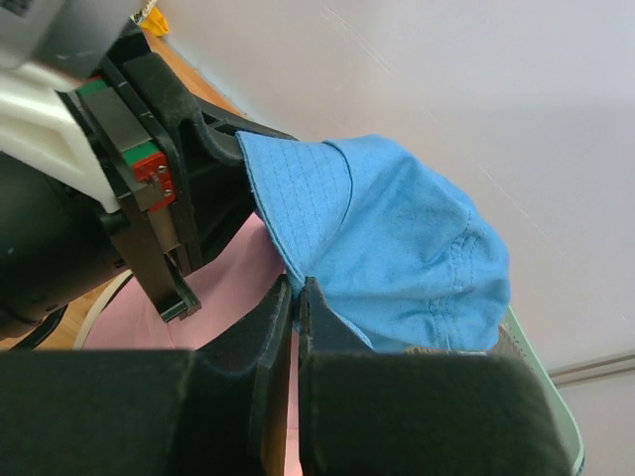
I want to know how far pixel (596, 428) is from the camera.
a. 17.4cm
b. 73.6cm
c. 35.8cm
b
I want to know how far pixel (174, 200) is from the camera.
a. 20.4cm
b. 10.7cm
b
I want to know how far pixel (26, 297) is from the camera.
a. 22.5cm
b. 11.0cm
b
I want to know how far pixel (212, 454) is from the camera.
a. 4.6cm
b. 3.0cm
a
